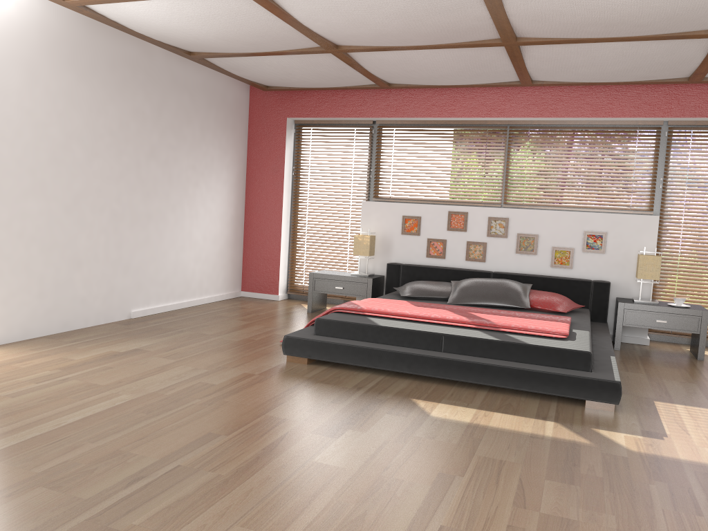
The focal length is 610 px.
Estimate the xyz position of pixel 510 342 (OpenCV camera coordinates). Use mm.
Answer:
(994, 489, 3892)

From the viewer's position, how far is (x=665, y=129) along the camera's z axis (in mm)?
5818

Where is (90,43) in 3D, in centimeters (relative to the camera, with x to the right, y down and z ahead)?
(-208, -176, 485)

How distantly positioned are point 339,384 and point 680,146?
4.16 metres

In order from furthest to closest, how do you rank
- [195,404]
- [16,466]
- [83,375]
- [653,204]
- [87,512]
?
1. [653,204]
2. [83,375]
3. [195,404]
4. [16,466]
5. [87,512]

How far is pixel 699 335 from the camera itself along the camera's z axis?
5.18 metres

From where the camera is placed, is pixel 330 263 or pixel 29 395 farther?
pixel 330 263

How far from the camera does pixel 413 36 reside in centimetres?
434

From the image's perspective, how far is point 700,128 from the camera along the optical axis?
18.7ft

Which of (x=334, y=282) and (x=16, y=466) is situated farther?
(x=334, y=282)

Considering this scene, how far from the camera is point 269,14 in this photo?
415 centimetres

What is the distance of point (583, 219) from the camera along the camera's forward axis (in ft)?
19.1

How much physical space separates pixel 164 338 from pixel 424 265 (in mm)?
2694

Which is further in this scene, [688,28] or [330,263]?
[330,263]

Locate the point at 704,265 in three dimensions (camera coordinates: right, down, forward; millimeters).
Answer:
(3282, -3, 5746)

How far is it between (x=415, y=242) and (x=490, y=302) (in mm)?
1340

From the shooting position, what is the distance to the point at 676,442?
10.2ft

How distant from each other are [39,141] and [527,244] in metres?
4.35

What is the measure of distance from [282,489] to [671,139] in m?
5.17

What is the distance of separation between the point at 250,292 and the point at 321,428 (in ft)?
14.5

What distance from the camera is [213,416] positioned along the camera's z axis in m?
3.10

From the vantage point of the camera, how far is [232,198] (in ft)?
22.9

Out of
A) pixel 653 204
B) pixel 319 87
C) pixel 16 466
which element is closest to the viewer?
pixel 16 466
